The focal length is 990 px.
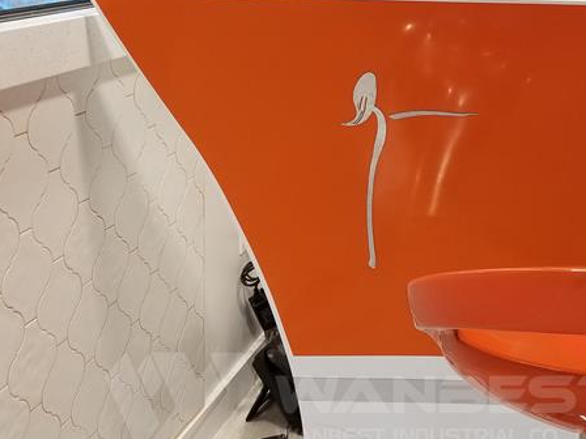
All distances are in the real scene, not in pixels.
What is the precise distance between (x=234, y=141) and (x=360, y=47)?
0.84 feet

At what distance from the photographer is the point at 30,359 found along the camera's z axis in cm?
163

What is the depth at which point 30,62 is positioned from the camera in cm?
154

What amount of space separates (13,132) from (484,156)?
2.46 feet

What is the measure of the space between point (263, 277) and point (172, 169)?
55cm

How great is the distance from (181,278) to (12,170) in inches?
30.4

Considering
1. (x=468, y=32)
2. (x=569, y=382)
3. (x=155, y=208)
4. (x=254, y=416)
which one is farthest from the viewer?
(x=254, y=416)

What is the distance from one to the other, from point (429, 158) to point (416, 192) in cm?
6

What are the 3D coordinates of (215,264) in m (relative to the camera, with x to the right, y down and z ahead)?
(-0.20, 0.11, 2.51)

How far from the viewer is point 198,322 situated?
239cm

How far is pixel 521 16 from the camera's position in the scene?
5.12ft

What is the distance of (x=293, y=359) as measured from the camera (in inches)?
69.9

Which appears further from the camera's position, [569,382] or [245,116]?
[245,116]

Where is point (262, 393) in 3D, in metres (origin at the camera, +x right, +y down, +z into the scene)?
(-0.08, 0.45, 2.57)

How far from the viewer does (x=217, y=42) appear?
1.60 meters

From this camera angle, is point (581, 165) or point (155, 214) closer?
point (581, 165)

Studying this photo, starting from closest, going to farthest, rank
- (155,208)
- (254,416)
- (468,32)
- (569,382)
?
(569,382) → (468,32) → (155,208) → (254,416)

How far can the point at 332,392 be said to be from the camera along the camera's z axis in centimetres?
180

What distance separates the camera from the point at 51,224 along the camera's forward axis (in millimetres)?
1677

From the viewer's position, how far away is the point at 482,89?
5.25 ft

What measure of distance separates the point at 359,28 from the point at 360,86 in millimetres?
92

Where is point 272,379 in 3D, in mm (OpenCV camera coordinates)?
(-51, 407, 2506)

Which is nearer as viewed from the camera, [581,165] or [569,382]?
[569,382]
